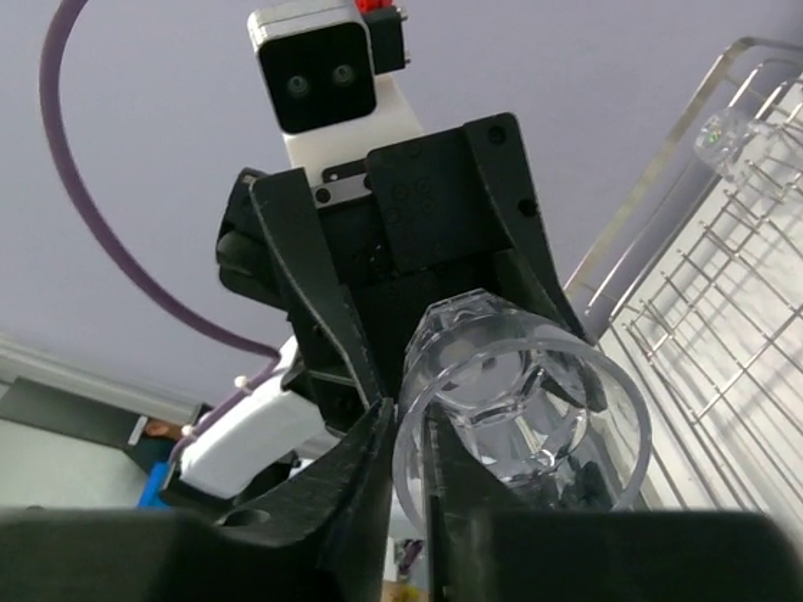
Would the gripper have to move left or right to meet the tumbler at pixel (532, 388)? right
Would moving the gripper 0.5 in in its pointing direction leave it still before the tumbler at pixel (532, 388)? yes
